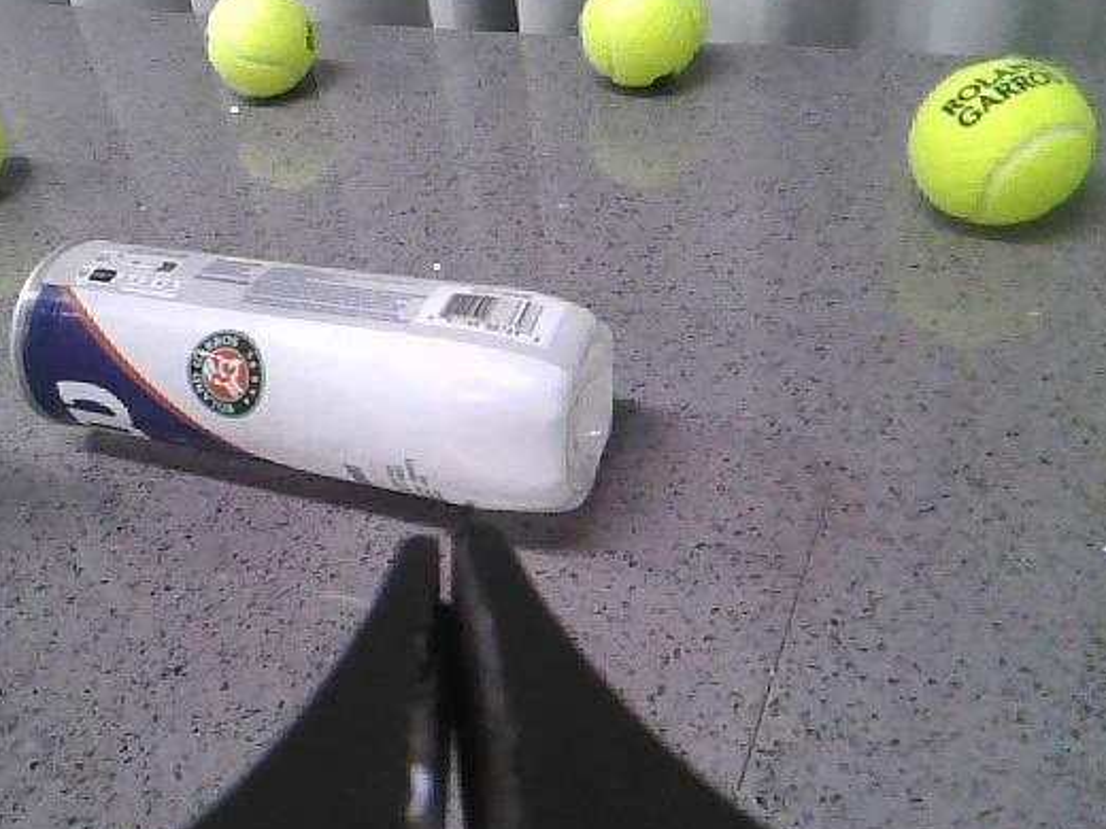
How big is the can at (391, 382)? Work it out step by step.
Physical span ≈ 21.1 cm
Edges: (14, 329), (612, 414)
Span in pixels = √((612 − 14)² + (414 − 329)²) = 604 px
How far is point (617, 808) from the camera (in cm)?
6.5
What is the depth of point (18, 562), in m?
0.372
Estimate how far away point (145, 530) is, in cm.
37.6
